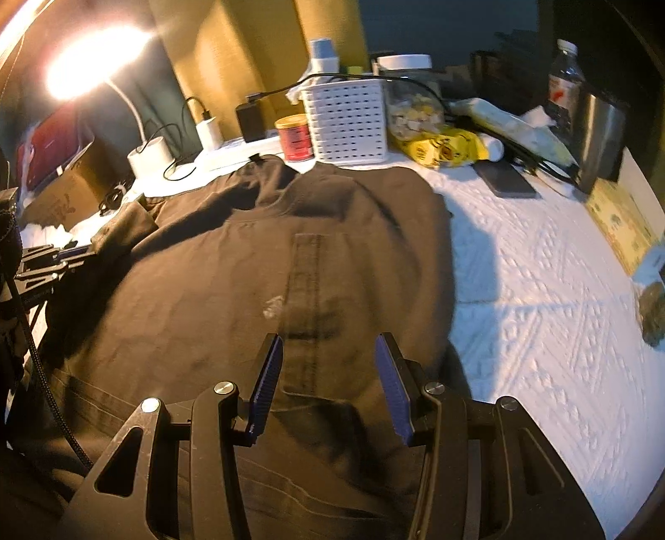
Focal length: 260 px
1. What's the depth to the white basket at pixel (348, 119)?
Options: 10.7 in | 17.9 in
10.7 in
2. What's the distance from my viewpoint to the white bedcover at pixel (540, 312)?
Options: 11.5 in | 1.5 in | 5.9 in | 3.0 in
5.9 in
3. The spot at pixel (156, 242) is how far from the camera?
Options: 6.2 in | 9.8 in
9.8 in
